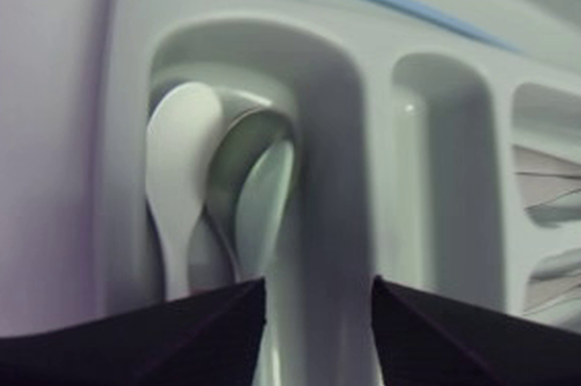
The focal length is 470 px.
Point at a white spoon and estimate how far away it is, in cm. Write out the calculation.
Position in the image: (185, 128)
Endpoints: (160, 251), (195, 82)
Span in pixels = sqrt((195 - 160)^2 + (251 - 82)^2) = 173 px
Real span: about 4.8 cm
Distance = focal length * real span / span in pixels = 470 * 4.8 / 173 = 13.0 cm
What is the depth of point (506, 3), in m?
0.242
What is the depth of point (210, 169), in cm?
13.4
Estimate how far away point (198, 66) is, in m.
0.130
